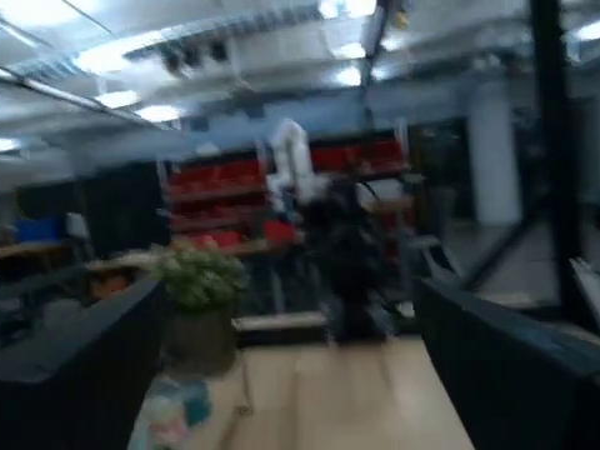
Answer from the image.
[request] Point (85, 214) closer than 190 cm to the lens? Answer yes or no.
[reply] no
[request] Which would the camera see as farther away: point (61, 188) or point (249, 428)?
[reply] point (61, 188)
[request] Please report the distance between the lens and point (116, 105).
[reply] 396 cm
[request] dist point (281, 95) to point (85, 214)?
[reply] 242 cm
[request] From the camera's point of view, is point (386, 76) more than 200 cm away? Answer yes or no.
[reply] yes
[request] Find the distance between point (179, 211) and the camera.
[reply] 389 cm
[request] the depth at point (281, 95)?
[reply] 429 cm
